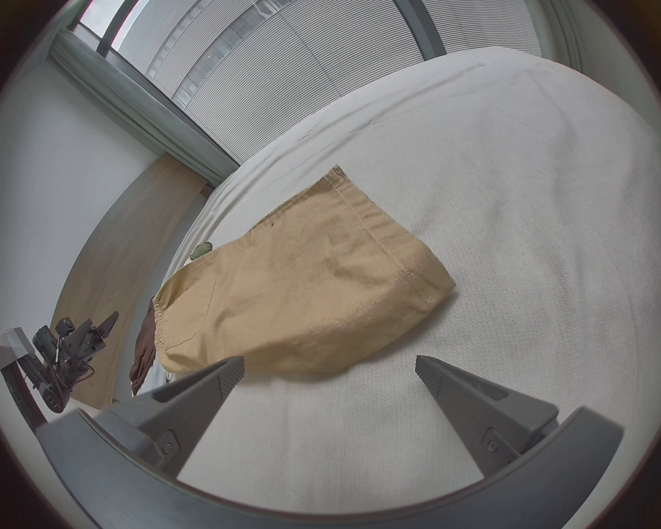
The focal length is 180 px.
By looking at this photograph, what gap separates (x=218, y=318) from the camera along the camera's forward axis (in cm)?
19.1

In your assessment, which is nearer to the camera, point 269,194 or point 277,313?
point 277,313

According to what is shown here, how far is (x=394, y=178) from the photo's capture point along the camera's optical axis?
0.193 metres

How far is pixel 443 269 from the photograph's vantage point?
0.106 metres

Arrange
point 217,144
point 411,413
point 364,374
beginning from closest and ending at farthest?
point 411,413
point 364,374
point 217,144

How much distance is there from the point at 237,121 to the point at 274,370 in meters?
1.324

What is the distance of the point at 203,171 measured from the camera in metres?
1.034

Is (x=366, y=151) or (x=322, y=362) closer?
(x=322, y=362)

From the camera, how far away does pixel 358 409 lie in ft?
0.342

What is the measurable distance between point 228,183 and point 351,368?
3.628ft

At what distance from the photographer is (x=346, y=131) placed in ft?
1.135

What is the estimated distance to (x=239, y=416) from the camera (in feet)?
0.500

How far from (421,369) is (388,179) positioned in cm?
19.3

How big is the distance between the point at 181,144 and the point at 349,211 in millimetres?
1336

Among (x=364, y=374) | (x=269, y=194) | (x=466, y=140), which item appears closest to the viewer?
(x=364, y=374)

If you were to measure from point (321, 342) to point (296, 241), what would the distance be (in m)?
0.132

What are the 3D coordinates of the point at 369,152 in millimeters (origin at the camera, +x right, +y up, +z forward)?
(60, 170, 251)

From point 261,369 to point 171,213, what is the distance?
1208 millimetres

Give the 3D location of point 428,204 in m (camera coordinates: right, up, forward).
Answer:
(0.089, 0.055, 0.152)

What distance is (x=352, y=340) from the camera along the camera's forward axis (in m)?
0.118

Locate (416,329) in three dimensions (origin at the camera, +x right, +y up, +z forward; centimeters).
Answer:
(5.7, -4.3, 11.0)

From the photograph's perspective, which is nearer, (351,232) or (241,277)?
(351,232)

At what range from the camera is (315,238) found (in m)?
0.200
